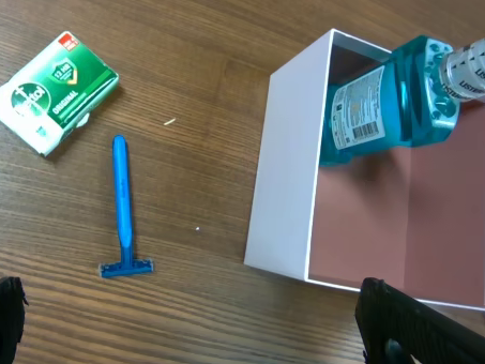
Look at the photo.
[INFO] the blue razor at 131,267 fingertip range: 19.3 cm
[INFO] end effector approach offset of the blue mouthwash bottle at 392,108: 18.1 cm
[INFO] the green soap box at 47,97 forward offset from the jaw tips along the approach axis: 18.5 cm
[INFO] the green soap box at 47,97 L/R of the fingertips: Left
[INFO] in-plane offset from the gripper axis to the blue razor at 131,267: 4.8 cm to the left / 11.8 cm down
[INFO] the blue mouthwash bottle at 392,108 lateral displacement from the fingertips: 14.9 cm to the right
